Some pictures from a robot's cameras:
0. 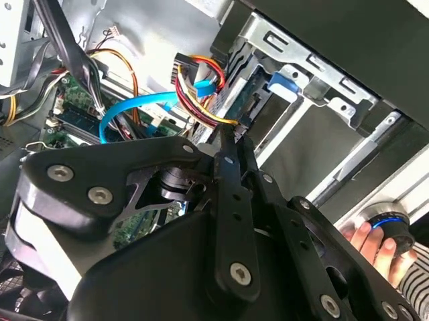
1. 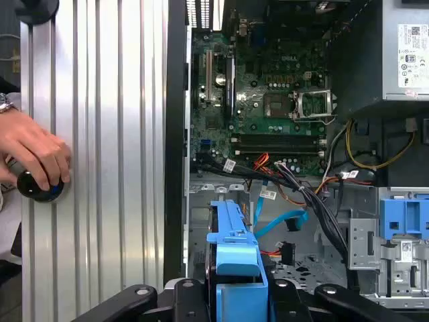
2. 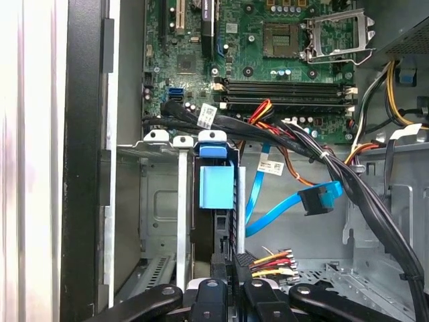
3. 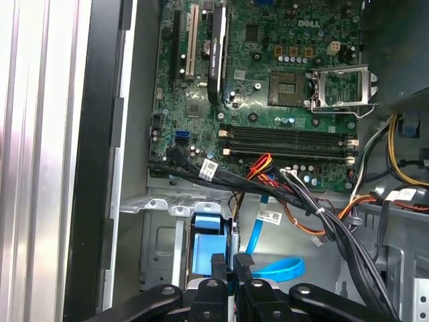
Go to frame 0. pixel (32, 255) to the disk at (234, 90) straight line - 12.9 cm.
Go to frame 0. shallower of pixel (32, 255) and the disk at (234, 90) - Pixel (32, 255).
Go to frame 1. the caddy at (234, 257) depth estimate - 11.0 cm.
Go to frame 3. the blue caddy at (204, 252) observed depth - 17.5 cm.
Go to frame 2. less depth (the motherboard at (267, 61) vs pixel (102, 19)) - Pixel (102, 19).
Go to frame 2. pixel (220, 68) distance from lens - 30.7 cm.
